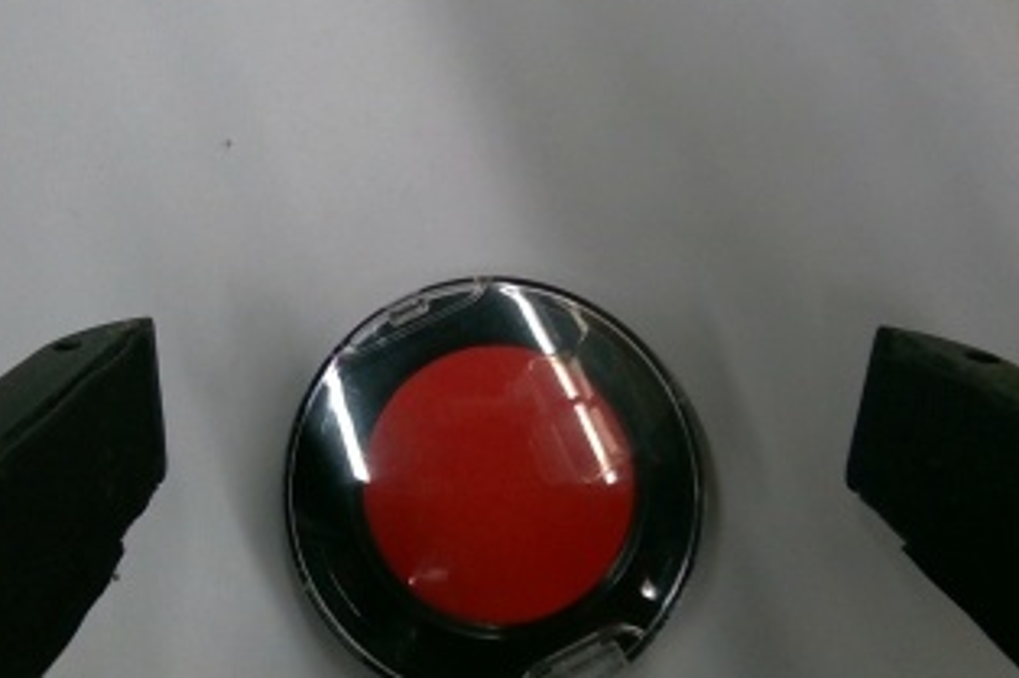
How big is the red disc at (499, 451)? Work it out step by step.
Actual size ≈ 4.0 cm
Endpoints: (499, 348), (499, 624)
Size in pixels = 624 − 348 = 276 px
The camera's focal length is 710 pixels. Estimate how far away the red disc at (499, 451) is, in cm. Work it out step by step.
Depth = focal length × actual size / size in pixels = 710 × 4.0 / 276 = 10.3 cm
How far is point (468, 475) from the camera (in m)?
0.106
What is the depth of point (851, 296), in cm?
11.8
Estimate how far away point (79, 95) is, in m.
0.127
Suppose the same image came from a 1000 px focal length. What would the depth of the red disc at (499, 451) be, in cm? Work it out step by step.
Depth = focal length × actual size / size in pixels = 1000 × 4.0 / 276 = 14.5 cm
